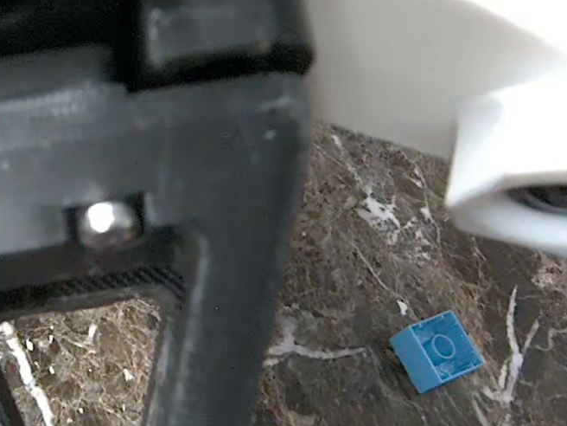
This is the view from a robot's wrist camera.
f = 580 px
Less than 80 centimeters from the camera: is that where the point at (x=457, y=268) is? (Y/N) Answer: Y
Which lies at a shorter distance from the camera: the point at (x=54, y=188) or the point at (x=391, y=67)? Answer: point at (x=54, y=188)
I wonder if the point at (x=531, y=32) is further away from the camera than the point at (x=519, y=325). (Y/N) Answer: N
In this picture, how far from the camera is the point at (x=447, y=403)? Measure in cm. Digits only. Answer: 36.1
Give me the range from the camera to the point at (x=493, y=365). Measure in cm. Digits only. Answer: 38.8
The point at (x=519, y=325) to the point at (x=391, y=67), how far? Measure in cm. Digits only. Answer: 34.3
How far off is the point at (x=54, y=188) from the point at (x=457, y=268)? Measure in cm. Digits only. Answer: 38.4
